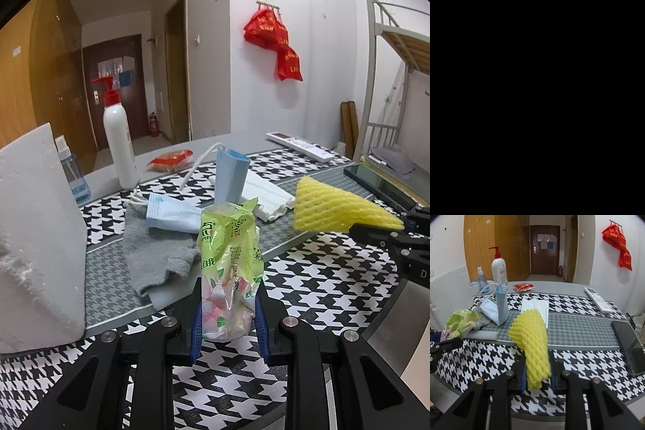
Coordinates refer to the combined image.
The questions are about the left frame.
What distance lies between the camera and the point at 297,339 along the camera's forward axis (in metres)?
0.061

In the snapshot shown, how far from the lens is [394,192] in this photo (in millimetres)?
273

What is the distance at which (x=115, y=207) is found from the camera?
29.3cm

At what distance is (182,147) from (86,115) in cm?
323.1

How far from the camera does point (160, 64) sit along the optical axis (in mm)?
2313

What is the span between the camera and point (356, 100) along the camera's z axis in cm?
165.8

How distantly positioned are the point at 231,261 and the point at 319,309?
0.107 meters

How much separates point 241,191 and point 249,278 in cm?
11.2

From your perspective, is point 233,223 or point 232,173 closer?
point 233,223

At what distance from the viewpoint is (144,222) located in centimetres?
22.1

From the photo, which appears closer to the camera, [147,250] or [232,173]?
[232,173]

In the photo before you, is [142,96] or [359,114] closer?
[359,114]

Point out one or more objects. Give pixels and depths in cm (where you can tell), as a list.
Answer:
- grey sock [158, 255]: 20.5 cm
- yellow foam net [336, 207]
- big white foam block [19, 238]

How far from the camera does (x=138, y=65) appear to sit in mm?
2668

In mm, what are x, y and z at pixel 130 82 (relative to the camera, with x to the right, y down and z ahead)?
(-1511, -2334, 2801)

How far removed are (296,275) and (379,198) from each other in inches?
10.10

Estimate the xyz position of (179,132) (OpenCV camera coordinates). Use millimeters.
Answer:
(-518, -1172, 2697)

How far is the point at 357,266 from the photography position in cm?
17.7
